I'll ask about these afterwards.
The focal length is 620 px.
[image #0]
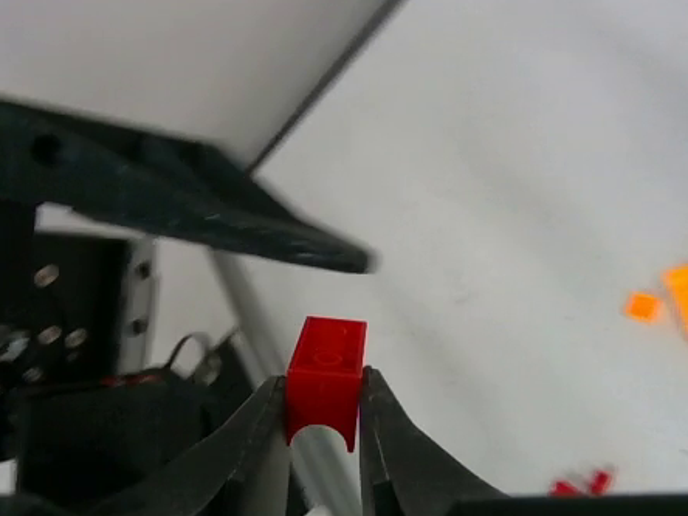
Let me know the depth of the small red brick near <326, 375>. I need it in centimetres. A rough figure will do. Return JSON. {"result_cm": 13}
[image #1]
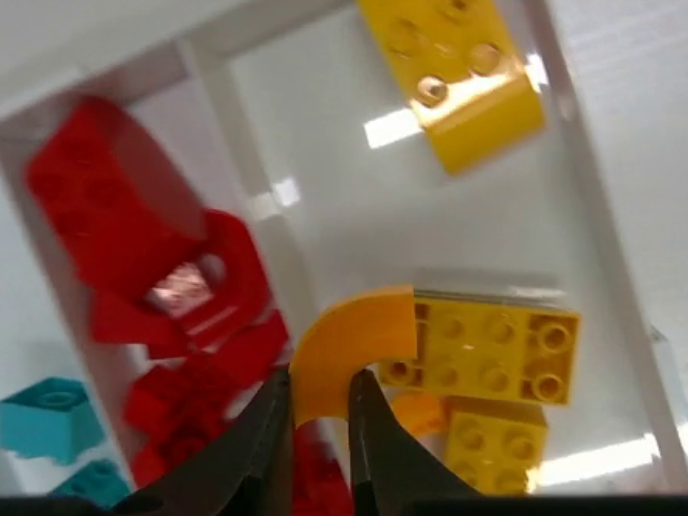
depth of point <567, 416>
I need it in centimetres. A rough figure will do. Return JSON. {"result_cm": 21}
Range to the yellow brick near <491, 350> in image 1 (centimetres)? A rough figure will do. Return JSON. {"result_cm": 19}
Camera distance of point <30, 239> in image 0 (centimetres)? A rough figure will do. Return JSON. {"result_cm": 17}
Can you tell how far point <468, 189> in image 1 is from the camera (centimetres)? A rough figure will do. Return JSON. {"result_cm": 21}
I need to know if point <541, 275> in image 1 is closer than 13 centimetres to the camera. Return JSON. {"result": false}
